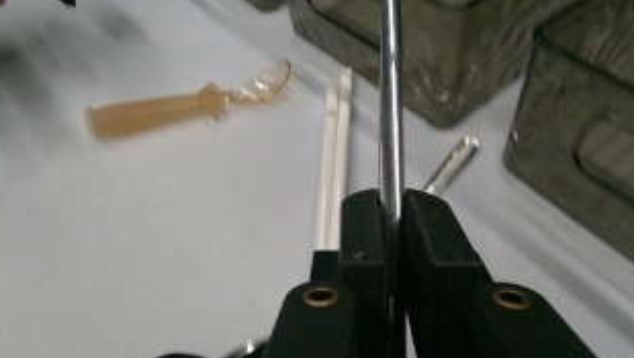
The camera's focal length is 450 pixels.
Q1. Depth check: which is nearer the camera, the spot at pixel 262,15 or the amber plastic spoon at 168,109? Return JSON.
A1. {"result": "amber plastic spoon at 168,109"}

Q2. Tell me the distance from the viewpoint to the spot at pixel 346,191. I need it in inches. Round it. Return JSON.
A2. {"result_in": 9}

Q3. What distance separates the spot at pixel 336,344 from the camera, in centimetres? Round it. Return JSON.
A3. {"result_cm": 6}

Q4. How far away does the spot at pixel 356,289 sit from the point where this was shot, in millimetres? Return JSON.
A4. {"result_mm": 74}

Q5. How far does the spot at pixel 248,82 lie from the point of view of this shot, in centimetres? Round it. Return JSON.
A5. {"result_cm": 30}

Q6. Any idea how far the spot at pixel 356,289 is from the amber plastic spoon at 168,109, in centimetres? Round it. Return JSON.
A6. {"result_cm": 24}

